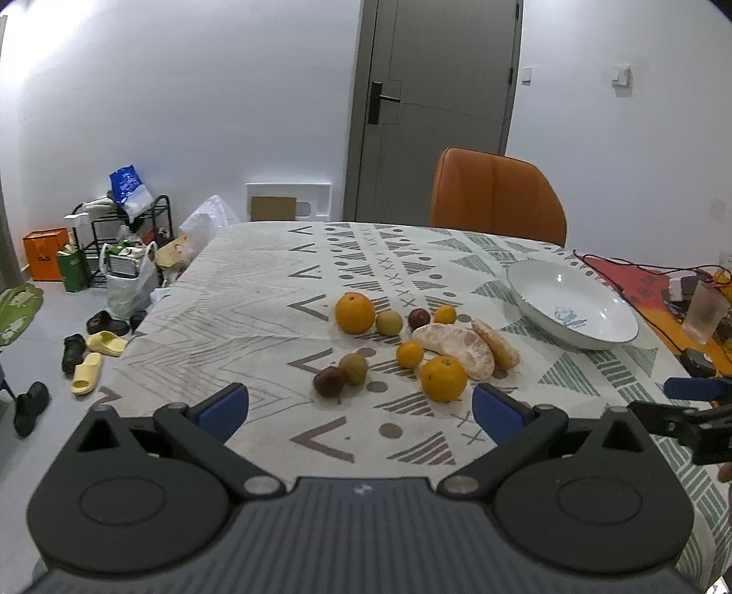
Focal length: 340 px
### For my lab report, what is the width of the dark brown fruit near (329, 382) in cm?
2.3 cm

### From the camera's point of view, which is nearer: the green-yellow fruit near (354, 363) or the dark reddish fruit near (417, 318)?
The green-yellow fruit

